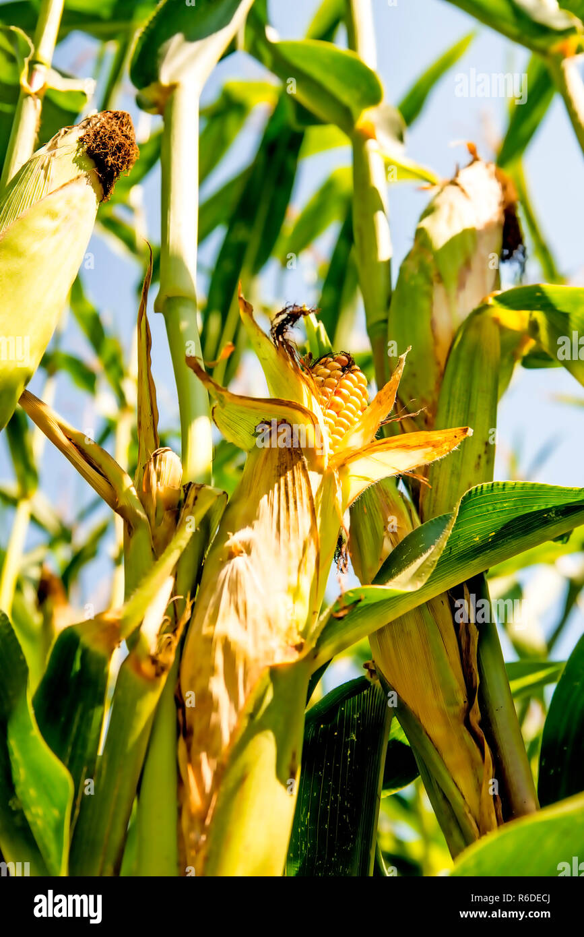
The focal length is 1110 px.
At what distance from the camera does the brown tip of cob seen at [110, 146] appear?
approximately 49.7 cm
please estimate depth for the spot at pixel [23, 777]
approximately 40.8 cm
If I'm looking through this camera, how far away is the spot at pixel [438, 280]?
approximately 60.5 cm
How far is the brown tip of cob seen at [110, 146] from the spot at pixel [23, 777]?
approximately 27.3 cm
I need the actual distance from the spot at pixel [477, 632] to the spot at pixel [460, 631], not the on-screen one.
approximately 0.9 cm
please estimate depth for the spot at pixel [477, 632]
approximately 53.2 cm
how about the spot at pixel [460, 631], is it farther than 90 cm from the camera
nope
